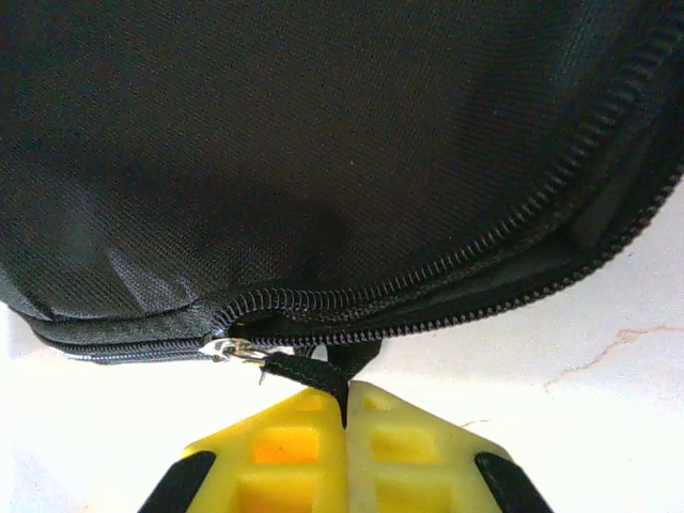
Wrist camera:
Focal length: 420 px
- the black zipper pull strap seen at [310, 372]–the silver slider seen at [227, 348] distance: 4.9 cm
- camera depth of the spot at [78, 285]: 15.2 cm
- sensor-to-spot at [383, 191] distance: 13.9 cm
